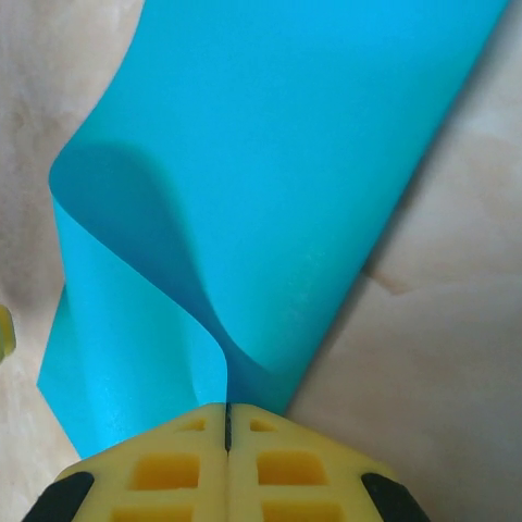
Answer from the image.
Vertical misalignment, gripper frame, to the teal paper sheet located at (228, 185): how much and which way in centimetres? Around 4.7 cm up, I think.
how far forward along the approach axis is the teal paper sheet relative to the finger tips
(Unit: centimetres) About 2.4 cm, forward only.
